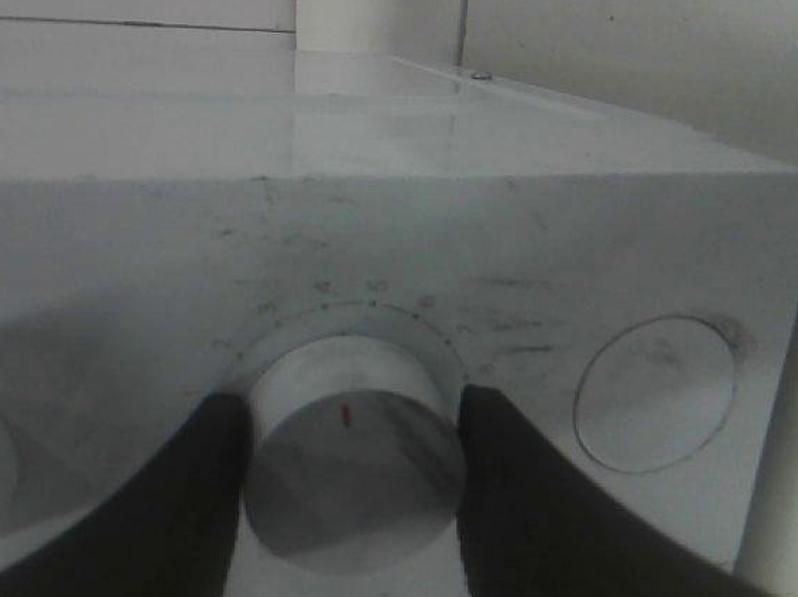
Input: how far in front of the tool tip is the round button located at (657, 391), along the approach
Report lengths in mm.
Output: 19 mm
Input: Left/right offset of the round button located at (657, 391) with respect to the end effector? Report lengths in mm.
Output: 62 mm to the right
